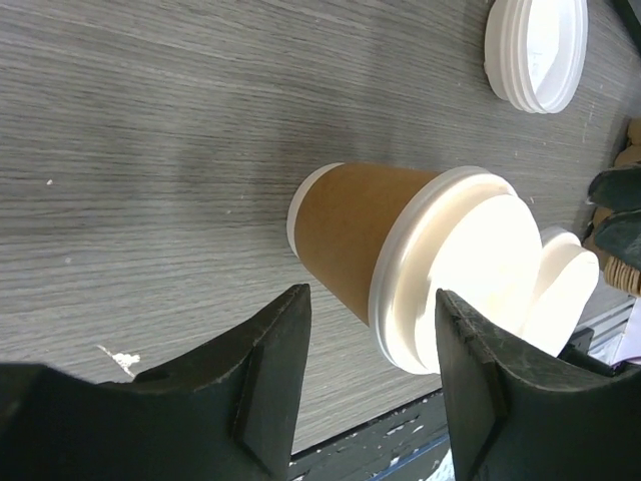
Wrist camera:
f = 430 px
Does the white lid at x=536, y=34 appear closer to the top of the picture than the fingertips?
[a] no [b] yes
b
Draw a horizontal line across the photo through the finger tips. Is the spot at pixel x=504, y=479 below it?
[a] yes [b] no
a
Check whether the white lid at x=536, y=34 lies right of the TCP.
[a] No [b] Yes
b
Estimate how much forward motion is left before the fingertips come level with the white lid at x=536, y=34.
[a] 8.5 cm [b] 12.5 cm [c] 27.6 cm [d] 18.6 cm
d
